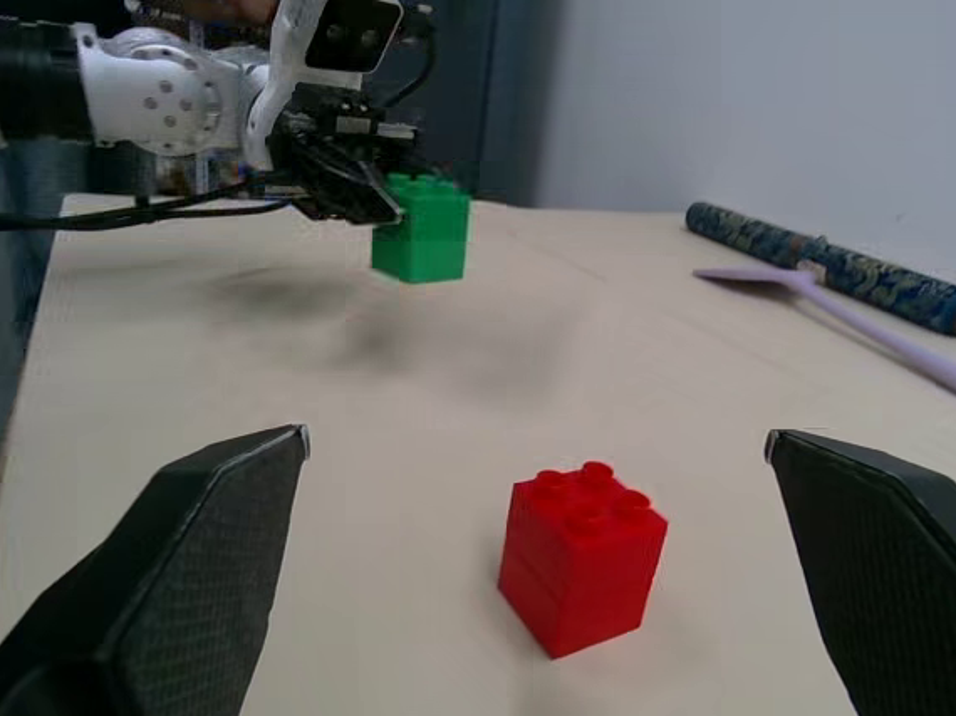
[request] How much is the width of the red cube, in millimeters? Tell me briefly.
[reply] I'd put it at 43 mm.
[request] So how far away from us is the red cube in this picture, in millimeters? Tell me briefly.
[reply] Approximately 163 mm.
